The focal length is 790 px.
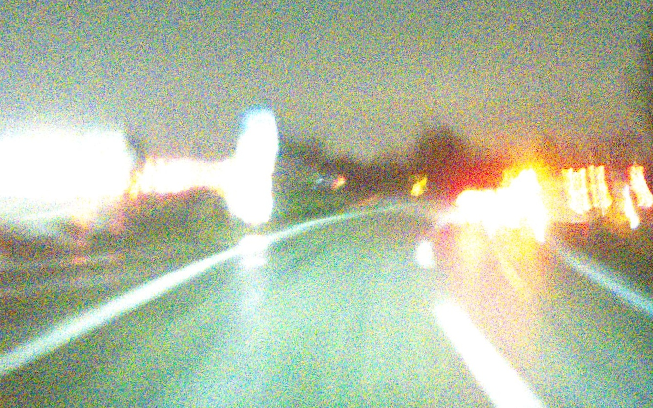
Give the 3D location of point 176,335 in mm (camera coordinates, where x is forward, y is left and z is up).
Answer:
(8016, 1480, -1239)

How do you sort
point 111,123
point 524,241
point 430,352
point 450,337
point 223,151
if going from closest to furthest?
point 430,352 → point 450,337 → point 524,241 → point 223,151 → point 111,123

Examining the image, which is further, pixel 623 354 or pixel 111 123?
pixel 111 123

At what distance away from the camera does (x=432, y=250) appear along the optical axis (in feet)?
61.9

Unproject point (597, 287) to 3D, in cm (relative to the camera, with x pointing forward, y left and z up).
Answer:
(1256, -436, -130)

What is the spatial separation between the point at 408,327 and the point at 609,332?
218 cm

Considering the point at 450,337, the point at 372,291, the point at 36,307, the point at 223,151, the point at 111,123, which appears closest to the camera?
the point at 450,337

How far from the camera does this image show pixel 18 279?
1193 cm

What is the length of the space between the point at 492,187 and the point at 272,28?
31.3 ft

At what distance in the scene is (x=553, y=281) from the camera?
13.4m

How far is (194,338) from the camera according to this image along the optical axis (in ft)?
26.1

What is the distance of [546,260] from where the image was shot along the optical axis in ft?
56.5

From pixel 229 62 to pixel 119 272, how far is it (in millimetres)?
15962

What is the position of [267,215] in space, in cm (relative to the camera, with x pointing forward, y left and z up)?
(2552, 189, -36)

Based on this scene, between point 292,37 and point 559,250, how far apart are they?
12.3 metres

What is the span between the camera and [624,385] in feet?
20.4

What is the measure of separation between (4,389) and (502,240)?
19716 millimetres

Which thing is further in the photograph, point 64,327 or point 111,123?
point 111,123

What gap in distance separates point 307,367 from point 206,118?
22.0m

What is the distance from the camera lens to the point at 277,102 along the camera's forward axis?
92.7ft

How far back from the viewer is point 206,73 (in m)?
28.1

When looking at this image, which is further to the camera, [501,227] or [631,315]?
[501,227]

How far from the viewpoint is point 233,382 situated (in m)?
6.25
